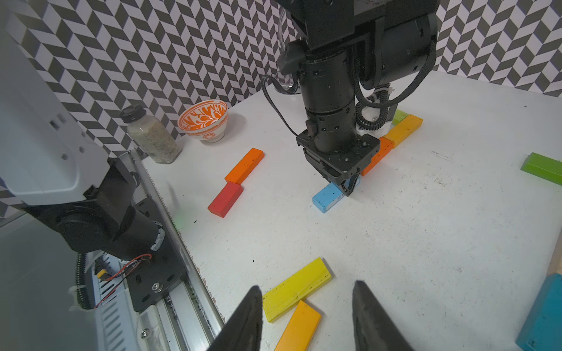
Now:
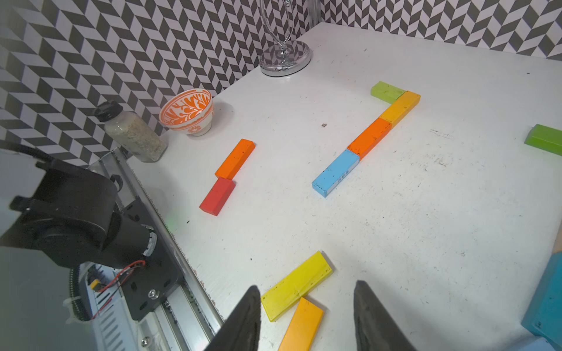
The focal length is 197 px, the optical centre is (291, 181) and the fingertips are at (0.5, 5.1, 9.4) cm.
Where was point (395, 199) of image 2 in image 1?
[396, 213]
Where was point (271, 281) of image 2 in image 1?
[272, 283]
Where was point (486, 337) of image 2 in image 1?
out of view
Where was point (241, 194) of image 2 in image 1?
[247, 199]
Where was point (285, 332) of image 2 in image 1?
[282, 334]
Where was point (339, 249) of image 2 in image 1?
[339, 257]
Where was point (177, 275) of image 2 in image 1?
[180, 271]
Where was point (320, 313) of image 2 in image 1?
[318, 317]
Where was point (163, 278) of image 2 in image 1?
[167, 272]
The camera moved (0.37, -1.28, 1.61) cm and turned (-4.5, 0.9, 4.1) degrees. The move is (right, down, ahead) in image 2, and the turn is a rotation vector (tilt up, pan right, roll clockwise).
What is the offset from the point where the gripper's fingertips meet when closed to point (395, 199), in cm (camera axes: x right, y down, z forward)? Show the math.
Match in image 1: (396, 213)
Lens distortion: small
Corrected for the turn = (396, 213) rotated by (4.5, -0.9, -4.1) degrees = (393, 190)
Disparity in y = 190 - 199 = -9 px, too small to triangulate
Depth by eye ≈ 28.2 cm
Right of the camera ≈ 14.9 cm
Down from the camera ≈ 2.3 cm
Offset = (right, down, depth) - fingertips = (14.9, 2.3, 28.2) - (0.5, 5.1, 9.4) = (14.4, -2.8, 18.8) cm
Between the fingers? no
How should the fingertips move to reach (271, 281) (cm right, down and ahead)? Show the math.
Match in image 1: (272, 283)
Lens distortion: small
Corrected for the turn = (272, 283) rotated by (4.5, -0.9, -4.1) degrees = (276, 265)
Disparity in y = 265 - 281 = -16 px
Pixels from centre = 265 - 181 = 84 px
Depth = (focal length · move down - pixels from centre · move ahead) / disparity = (197 · (-1.28) - 84 · 1.61) / (-16) = (-252.16 - 135.24) / (-16) = -387.4 / (-16) = 24.2 cm
Right of the camera ≈ -2.4 cm
Down from the camera ≈ 11.5 cm
Offset = (right, down, depth) - fingertips = (-2.4, 11.5, 24.2) - (0.5, 5.1, 9.4) = (-2.9, 6.4, 14.8) cm
Between the fingers? no
